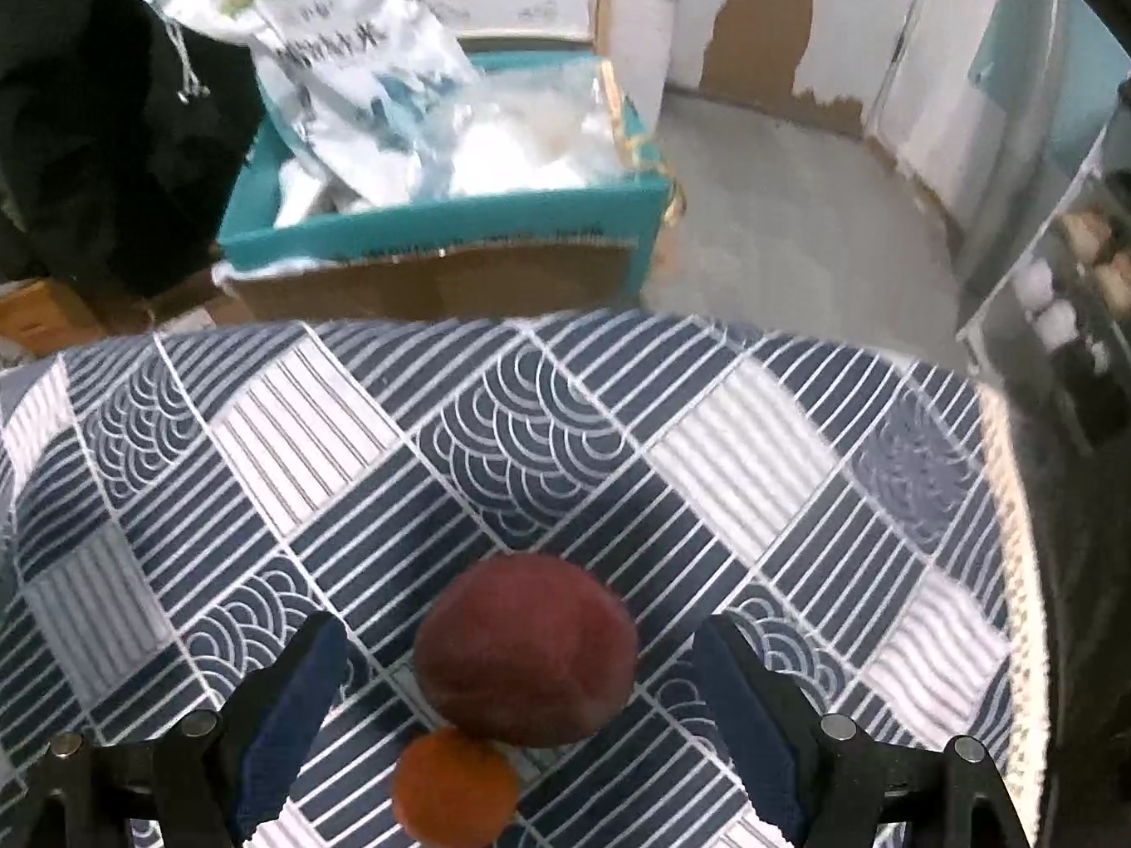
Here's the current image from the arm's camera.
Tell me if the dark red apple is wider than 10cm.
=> No.
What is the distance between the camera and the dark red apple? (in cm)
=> 14.4
